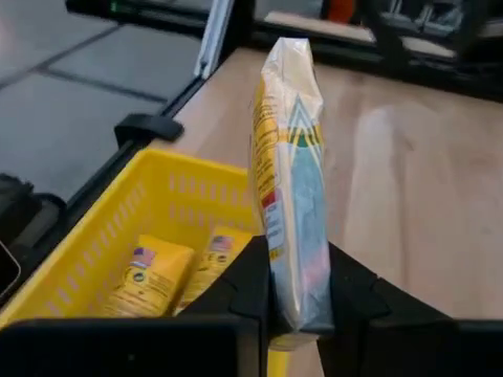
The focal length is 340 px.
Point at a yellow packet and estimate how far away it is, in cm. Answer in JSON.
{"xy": [140, 298], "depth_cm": 16.8}
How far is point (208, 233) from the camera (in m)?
0.226
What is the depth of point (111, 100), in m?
1.597
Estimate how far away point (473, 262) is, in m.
0.240
